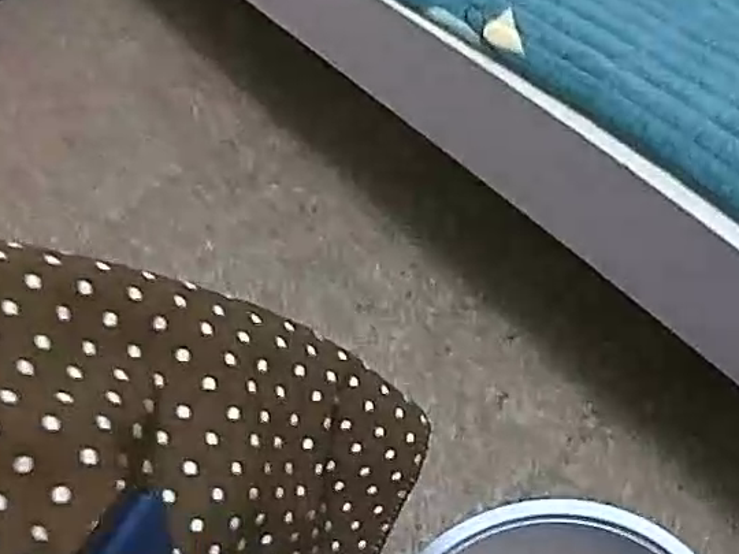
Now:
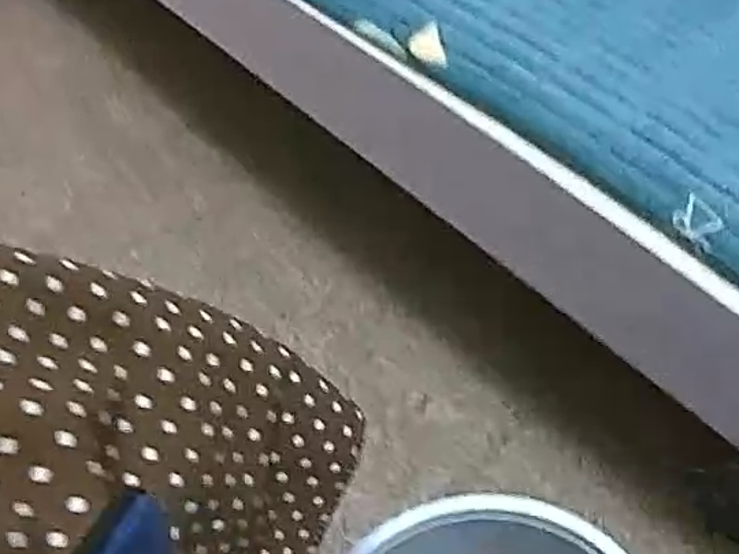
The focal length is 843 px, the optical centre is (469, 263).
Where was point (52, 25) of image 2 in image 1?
[126, 15]
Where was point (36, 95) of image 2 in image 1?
[110, 85]
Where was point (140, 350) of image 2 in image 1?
[180, 357]
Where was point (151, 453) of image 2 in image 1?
[190, 466]
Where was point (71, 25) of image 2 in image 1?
[146, 15]
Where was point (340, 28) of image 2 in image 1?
[413, 15]
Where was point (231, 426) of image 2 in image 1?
[282, 435]
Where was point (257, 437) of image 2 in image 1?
[311, 446]
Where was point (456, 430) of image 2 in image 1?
[536, 428]
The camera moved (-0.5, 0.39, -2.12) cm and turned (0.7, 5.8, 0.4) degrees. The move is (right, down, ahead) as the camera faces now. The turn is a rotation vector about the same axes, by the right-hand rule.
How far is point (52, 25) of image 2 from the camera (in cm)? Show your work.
Match in image 1: (126, 15)
Lens distortion: too large to triangulate
Depth by eye ≈ 119.5 cm
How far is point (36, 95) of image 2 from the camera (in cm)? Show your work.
Match in image 1: (110, 85)
Lens distortion: too large to triangulate
Depth by eye ≈ 110.9 cm
